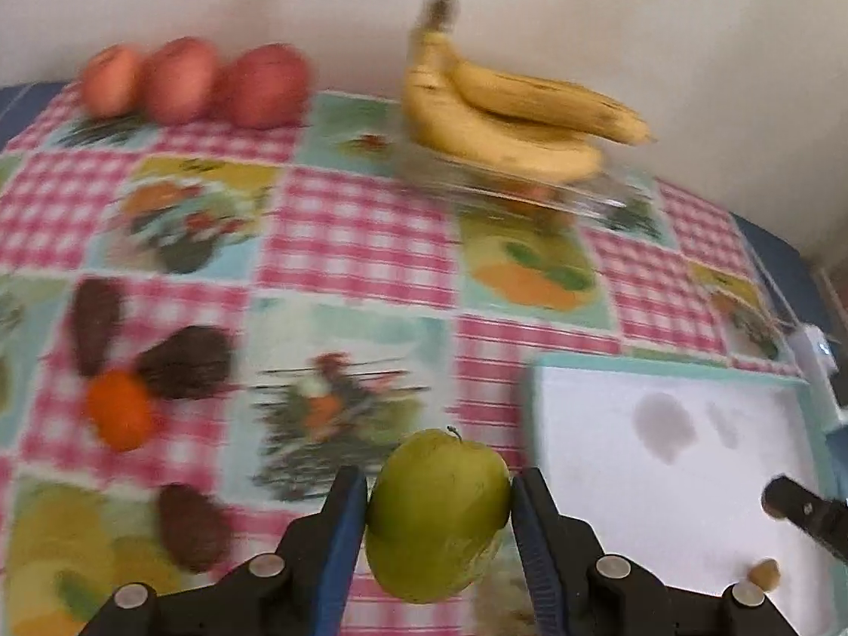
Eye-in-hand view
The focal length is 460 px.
Q1. Suppose a person claims the dark wrinkled fruit located at x=188, y=364 is closer to the lens than the green apple located at x=440, y=497. Is that person right or wrong?
A1. wrong

Q2. On a slide of this picture viewed from its printed side, which way from the small orange fruit located at x=117, y=398 is the green apple located at x=440, y=497, right or left?
A2. right

Q3. To help a person at the camera spot the dark wrinkled fruit located at x=188, y=364, should I tell them it's left or right of the green apple located at x=440, y=497?
A3. left

Q4. Someone says the small orange fruit located at x=117, y=398 is nearer to the camera than the green apple located at x=440, y=497. Are they right?
A4. no

